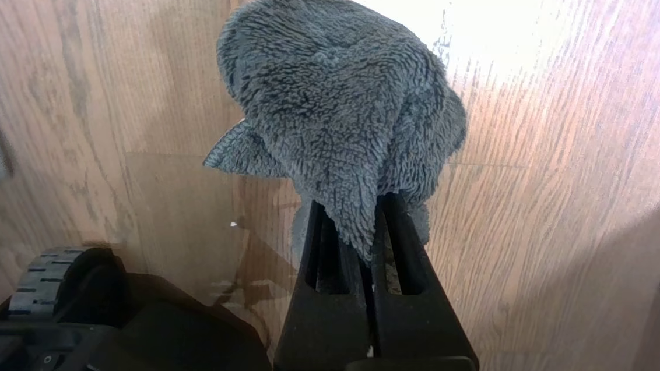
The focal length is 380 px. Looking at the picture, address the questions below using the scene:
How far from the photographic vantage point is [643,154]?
0.461 metres

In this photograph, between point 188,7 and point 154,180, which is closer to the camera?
point 188,7

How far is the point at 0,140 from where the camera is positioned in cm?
44.9

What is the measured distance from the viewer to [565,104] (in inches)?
17.46

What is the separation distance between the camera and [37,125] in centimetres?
44.6

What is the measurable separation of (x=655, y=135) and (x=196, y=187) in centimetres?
56.6

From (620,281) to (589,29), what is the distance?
0.354m

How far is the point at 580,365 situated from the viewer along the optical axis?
0.597 m

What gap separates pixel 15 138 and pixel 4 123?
21 millimetres

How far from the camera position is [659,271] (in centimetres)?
52.2

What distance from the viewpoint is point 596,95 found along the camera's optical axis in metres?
0.439

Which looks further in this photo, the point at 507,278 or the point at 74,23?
the point at 507,278

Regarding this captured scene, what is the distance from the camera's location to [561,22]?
40.8 cm

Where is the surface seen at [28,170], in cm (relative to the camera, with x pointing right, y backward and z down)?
(-38.4, -46.8, -1.9)

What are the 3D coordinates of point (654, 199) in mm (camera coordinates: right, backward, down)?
(415, -482, 18)

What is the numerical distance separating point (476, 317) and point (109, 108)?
57.9 cm

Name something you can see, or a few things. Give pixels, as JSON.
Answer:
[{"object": "grey fluffy cloth", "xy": [334, 90]}]
